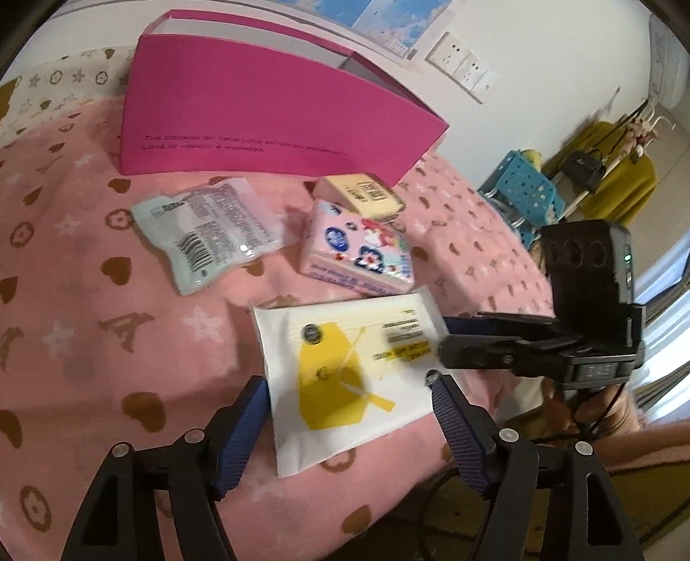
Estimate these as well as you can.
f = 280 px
### Roughly how much farther back than the pale green wipes packet seen at 205,231 is the yellow tissue pack seen at 359,193?
about 7.8 cm

### Range to the pink floral tissue pack seen at 359,249?
about 16.8 cm

### Range to the blue basket seen at 524,186?
about 76.8 cm

### Compute the depth of the open magenta box seen at 269,118 in camera coordinates.
about 17.0 cm

### Estimate the distance between the camera and pixel 280,324.
about 12.8 cm

### which is deeper pixel 168,383 or pixel 186,94
pixel 186,94

### in the picture how much farther away pixel 272,80 is than pixel 411,464
about 2.2 cm

### For this image, determine the depth of pixel 572,269.
about 13.0 cm

